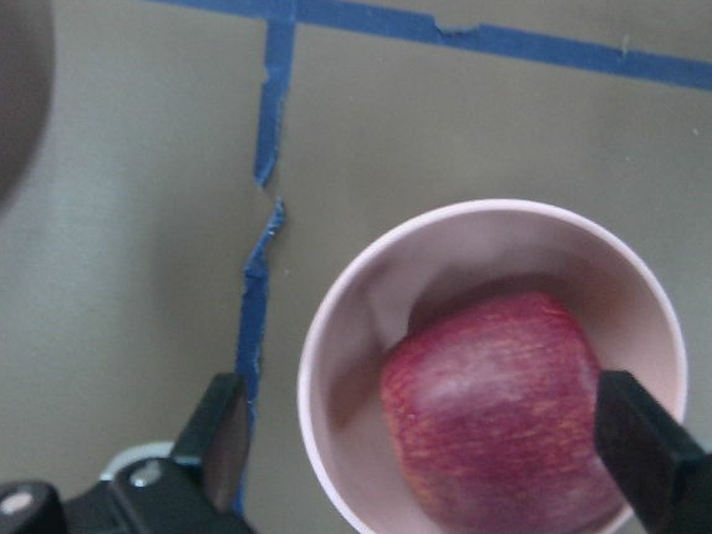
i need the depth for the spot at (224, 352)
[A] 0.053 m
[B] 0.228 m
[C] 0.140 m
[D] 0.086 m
B
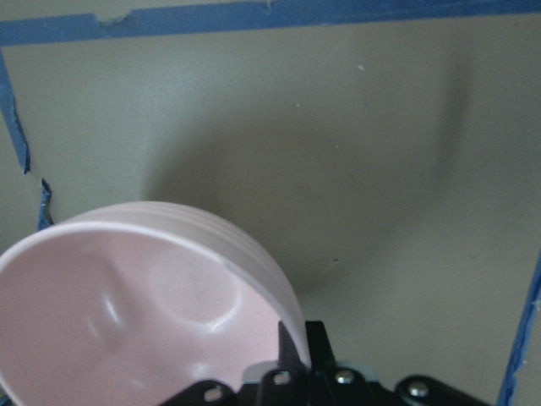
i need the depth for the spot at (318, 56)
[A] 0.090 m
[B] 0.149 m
B
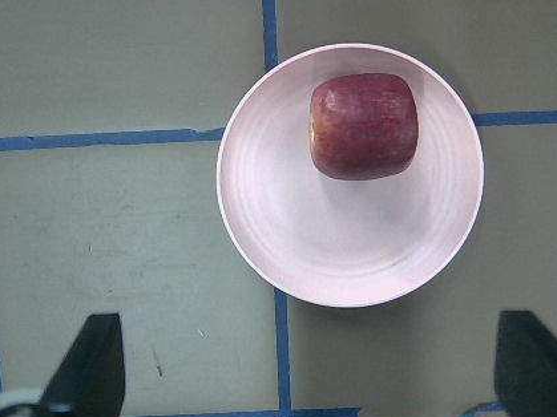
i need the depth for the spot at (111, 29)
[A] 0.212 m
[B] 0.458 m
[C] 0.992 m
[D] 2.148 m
B
